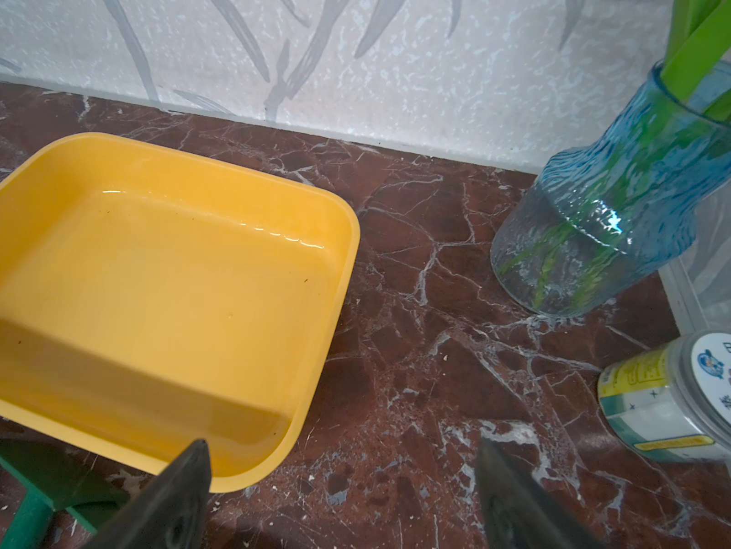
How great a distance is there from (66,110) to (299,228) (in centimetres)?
43.1

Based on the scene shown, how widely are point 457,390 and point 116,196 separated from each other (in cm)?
44.3

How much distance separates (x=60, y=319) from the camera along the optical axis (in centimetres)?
28.4

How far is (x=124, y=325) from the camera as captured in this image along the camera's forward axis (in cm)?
28.9

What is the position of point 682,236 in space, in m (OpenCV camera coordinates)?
(0.245, -0.027, 0.261)

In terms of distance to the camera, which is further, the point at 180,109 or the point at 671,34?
the point at 180,109

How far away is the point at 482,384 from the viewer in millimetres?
307

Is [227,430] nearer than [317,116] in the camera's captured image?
Yes

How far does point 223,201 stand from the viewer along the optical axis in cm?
34.6

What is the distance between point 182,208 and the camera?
35.9 centimetres

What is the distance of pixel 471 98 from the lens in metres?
0.43

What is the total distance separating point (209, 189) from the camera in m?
0.34

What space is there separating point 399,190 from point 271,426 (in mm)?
306

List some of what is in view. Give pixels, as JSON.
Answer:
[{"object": "shallow yellow plastic storage box", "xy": [339, 266]}]

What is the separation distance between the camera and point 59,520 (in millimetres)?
217

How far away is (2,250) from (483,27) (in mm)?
562

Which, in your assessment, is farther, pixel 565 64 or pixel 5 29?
pixel 5 29

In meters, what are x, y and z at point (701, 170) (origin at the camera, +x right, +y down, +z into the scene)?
(0.221, -0.064, 0.224)
